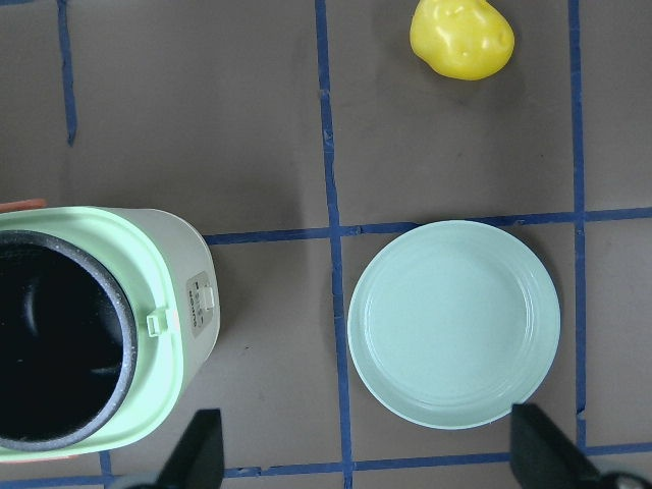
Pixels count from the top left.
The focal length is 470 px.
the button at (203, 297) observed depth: 380 millimetres
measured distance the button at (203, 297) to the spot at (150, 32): 264 millimetres
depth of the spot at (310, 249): 467 millimetres
